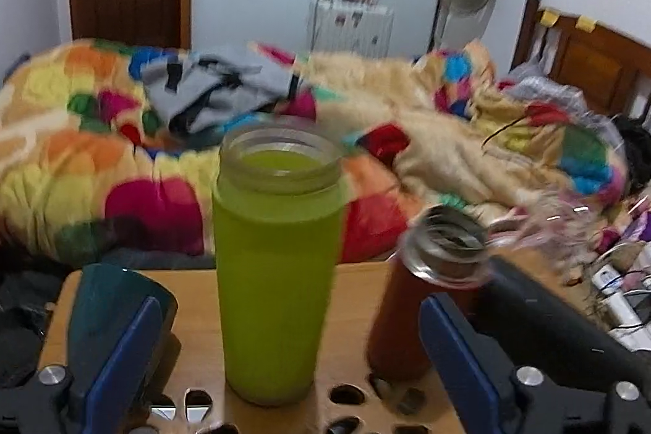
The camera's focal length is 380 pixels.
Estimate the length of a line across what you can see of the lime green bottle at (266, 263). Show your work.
Real span ≈ 5.4 cm
Edges: (217, 263), (336, 263)
Apparent span = 336 − 217 = 119 px
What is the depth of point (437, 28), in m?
1.785
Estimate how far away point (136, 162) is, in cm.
50.5
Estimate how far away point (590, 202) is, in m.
0.643
